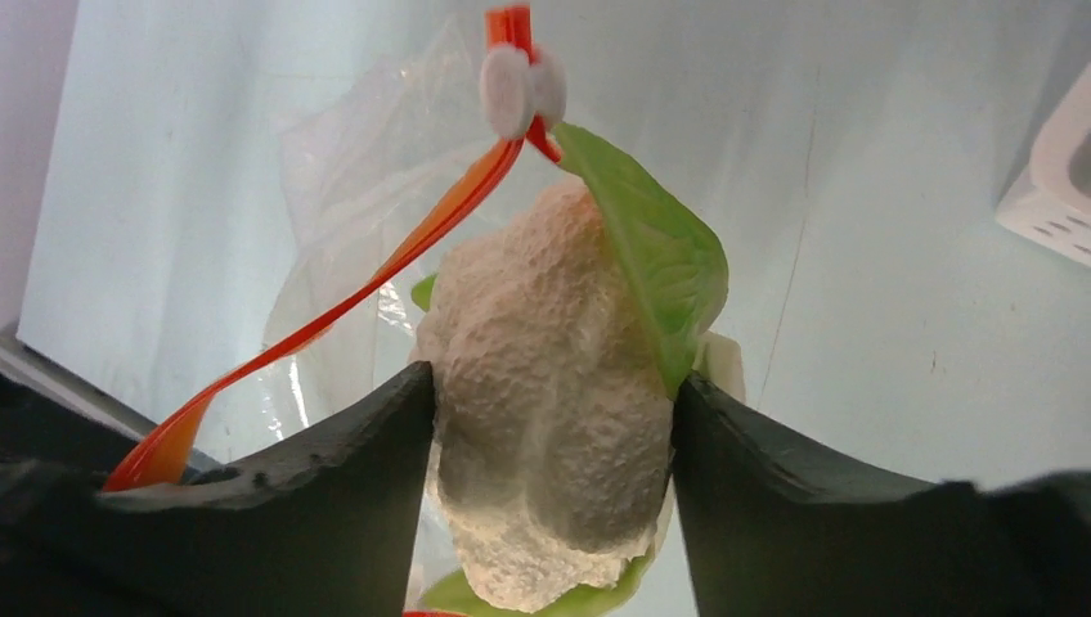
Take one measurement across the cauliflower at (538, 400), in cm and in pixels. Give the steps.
Actual size ≈ 5.4 cm
Opposite edges: (437, 437), (653, 359)
Size in pixels = √((653 - 437)² + (437 - 359)²) = 230 px
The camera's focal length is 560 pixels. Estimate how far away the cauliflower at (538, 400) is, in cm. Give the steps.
Distance = focal length × actual size / size in pixels = 560 × 5.4 / 230 = 13.1 cm
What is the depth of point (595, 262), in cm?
12.5
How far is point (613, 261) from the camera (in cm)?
12.4
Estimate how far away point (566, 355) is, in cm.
12.2
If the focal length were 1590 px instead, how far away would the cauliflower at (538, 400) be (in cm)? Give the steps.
Distance = focal length × actual size / size in pixels = 1590 × 5.4 / 230 = 37.3 cm
